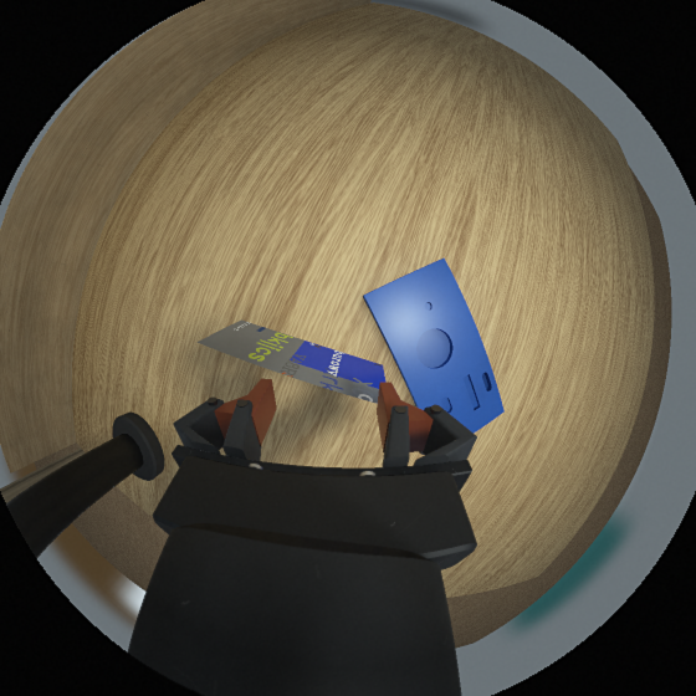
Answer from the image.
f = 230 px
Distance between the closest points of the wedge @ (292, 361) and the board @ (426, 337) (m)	0.011
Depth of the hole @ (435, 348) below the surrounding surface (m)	0.006
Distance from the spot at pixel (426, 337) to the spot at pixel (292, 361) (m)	0.115
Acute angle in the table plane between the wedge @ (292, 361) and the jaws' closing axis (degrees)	16
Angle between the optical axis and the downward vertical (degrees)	4
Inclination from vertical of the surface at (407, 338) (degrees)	90
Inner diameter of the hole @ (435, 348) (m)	0.035
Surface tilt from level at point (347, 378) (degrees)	74
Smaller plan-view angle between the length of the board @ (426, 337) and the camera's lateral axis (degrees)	63
